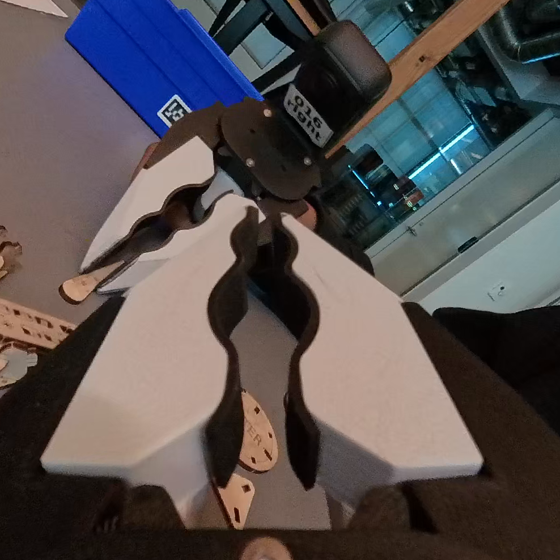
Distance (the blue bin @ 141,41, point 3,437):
18in
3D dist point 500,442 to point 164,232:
11in
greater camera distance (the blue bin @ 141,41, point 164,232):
The blue bin @ 141,41
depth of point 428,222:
157in
